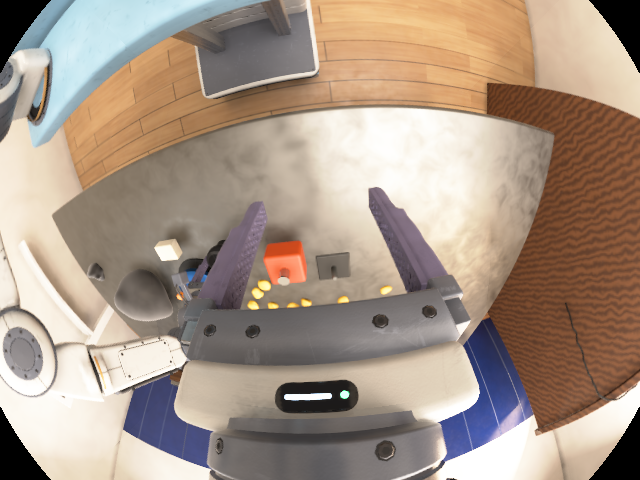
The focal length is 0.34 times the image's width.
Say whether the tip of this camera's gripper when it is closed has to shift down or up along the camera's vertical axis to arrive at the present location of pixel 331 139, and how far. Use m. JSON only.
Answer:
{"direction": "up", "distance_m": 0.172}

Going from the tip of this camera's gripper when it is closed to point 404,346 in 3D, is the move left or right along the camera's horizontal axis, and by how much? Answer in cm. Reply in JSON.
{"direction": "right", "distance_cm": 2.5}

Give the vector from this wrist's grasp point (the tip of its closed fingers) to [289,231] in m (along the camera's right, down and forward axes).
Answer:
(-0.072, 0.008, 0.360)

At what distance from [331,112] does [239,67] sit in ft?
2.36

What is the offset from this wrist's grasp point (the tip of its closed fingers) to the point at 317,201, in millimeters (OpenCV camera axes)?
(-3, -58, 316)

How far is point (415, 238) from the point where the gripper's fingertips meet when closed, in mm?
87

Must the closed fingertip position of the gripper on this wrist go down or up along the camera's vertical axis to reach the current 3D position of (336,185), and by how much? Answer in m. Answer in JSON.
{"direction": "up", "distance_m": 0.090}

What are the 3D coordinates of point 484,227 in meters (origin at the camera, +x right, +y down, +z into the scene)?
(0.506, -0.038, 0.535)

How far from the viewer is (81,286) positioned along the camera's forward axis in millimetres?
1050

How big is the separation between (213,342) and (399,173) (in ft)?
1.57

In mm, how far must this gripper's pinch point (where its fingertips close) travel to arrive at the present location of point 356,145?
304

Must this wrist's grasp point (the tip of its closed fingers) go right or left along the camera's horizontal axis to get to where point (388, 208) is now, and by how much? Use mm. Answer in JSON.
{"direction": "right", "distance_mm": 45}

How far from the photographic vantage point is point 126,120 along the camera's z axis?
89.8 centimetres

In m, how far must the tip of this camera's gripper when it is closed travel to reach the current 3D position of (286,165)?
0.30

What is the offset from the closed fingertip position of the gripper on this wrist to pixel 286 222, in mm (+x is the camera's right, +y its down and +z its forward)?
(-77, -13, 345)

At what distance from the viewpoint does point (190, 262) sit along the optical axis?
1.867 feet

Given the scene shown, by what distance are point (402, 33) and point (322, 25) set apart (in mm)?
439

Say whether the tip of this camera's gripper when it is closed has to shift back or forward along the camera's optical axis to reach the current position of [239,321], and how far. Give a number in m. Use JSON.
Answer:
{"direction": "back", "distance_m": 0.105}

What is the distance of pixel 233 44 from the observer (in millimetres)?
629

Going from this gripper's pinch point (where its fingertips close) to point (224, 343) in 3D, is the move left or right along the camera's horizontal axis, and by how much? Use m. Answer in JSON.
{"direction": "left", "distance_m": 0.025}
